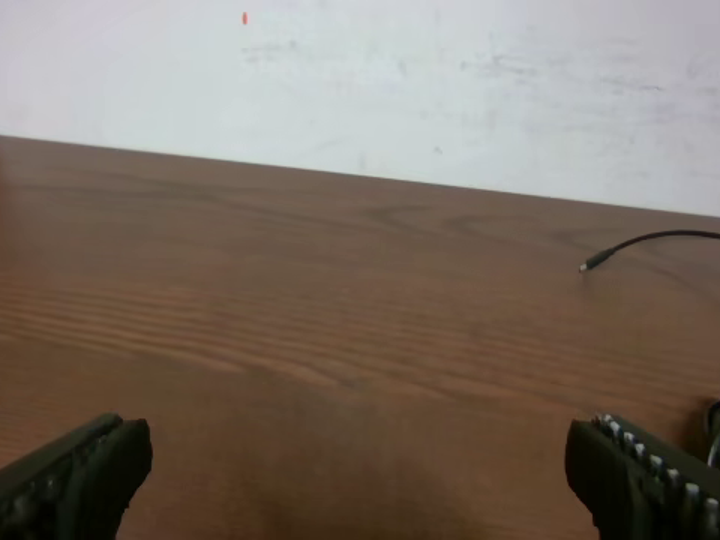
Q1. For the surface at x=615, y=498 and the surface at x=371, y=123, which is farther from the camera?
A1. The surface at x=371, y=123

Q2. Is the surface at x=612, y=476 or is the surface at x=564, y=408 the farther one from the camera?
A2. The surface at x=564, y=408

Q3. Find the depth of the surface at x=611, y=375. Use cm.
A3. 34.7 cm

